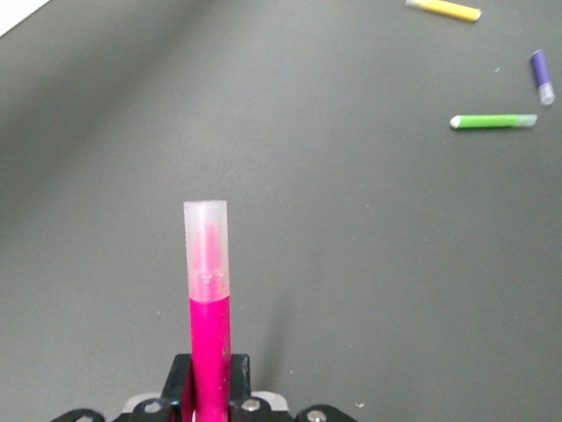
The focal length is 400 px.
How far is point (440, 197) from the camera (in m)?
0.464
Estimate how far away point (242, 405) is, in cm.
12.1
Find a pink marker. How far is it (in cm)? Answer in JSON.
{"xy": [206, 226], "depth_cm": 14.4}
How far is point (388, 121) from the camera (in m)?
0.527
